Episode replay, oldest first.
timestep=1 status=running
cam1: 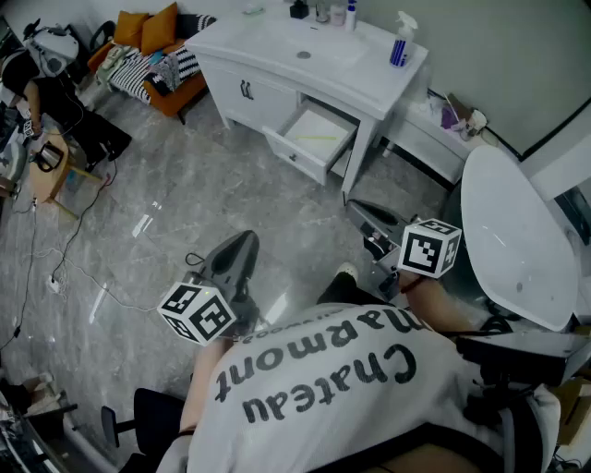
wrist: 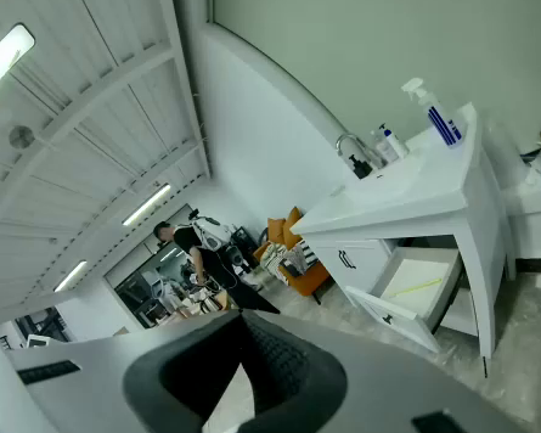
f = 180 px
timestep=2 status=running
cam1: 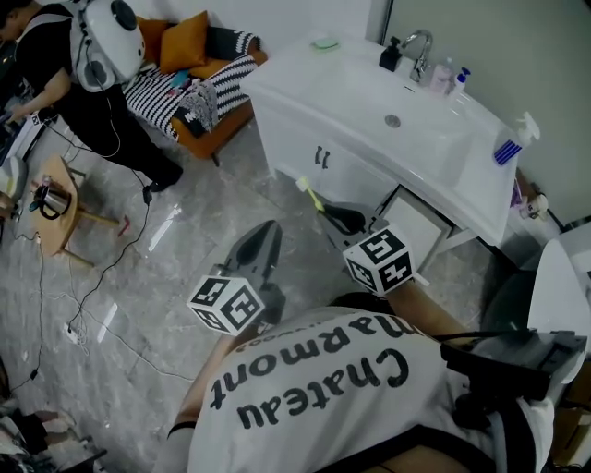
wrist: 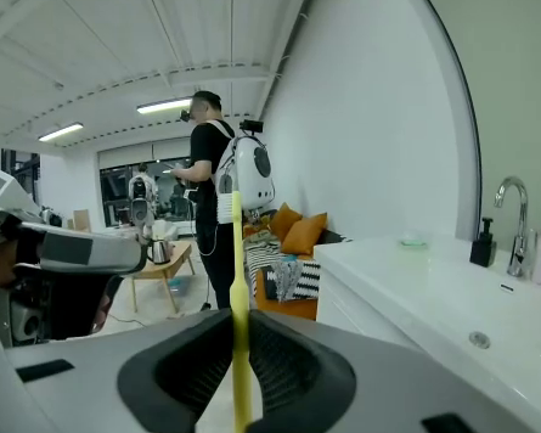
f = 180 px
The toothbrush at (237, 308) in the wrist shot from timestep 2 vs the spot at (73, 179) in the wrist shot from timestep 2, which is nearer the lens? The toothbrush at (237, 308) in the wrist shot from timestep 2.
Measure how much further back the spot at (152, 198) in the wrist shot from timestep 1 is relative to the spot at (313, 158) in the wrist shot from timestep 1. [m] 1.58 m.
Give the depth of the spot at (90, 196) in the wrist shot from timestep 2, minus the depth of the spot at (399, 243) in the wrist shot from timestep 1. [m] 2.76 m.
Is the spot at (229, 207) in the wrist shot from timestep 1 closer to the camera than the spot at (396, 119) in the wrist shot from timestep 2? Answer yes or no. No.
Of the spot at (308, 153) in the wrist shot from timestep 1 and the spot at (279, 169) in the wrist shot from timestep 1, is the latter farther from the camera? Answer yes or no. Yes.
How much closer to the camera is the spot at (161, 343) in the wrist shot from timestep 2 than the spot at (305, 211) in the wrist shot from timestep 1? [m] 2.01 m.
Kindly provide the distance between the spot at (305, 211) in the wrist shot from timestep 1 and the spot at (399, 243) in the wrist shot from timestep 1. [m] 1.41 m.
